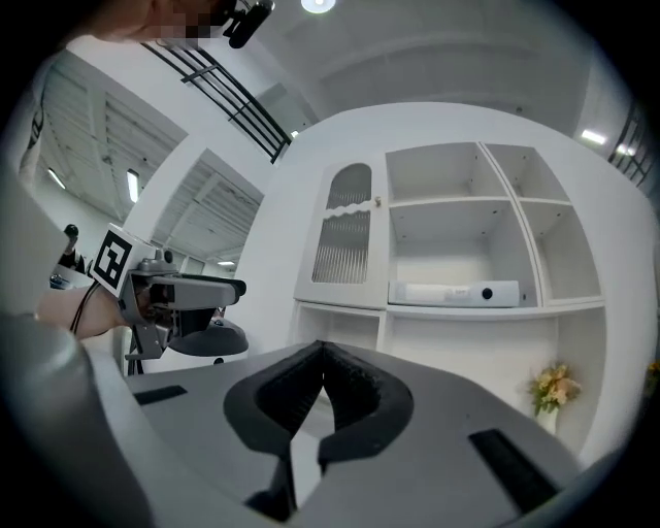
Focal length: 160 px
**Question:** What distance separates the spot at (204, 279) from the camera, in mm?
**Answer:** About 152 millimetres.

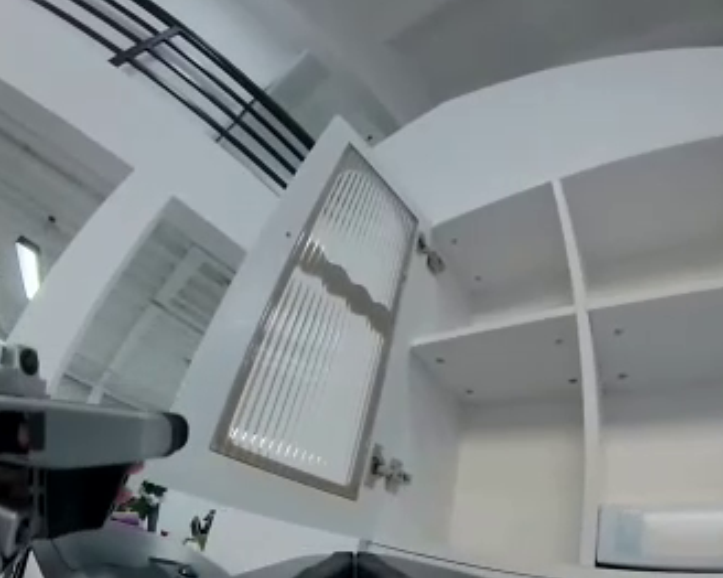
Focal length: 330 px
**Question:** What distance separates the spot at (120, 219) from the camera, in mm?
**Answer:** About 1239 millimetres.

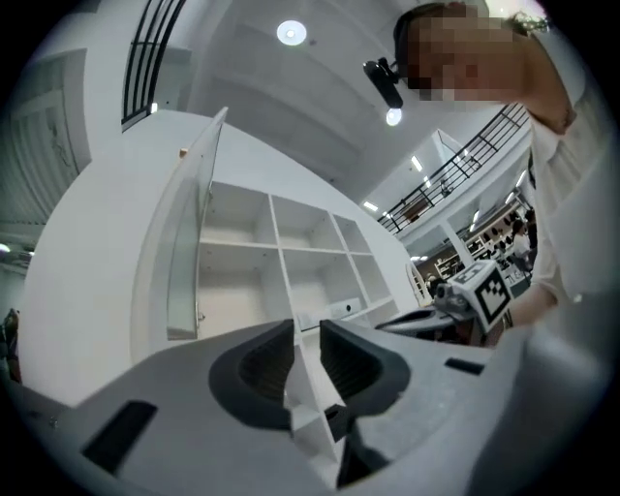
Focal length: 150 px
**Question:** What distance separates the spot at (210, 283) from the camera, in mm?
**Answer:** About 526 millimetres.

